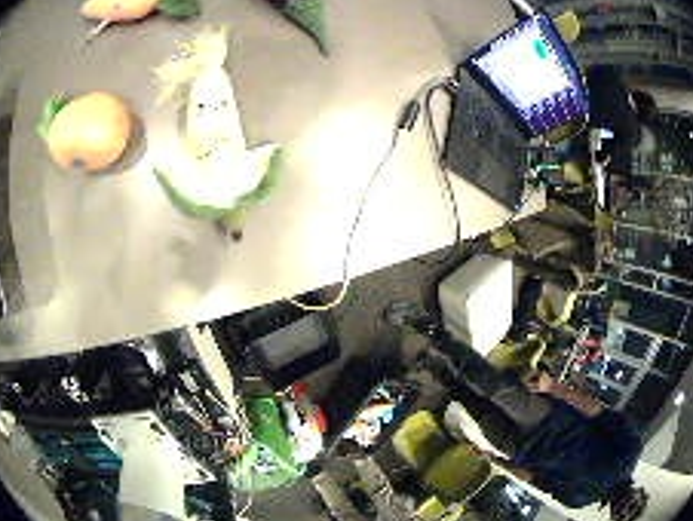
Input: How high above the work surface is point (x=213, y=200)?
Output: 52 mm.
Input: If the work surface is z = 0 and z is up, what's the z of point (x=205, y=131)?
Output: 53 mm.
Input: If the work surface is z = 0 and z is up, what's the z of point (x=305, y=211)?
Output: 0 mm.
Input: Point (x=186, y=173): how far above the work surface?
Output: 48 mm.
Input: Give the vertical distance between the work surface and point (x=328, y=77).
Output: 0 mm.
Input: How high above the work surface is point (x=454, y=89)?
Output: 16 mm.
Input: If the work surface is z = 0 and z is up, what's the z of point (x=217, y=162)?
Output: 55 mm.
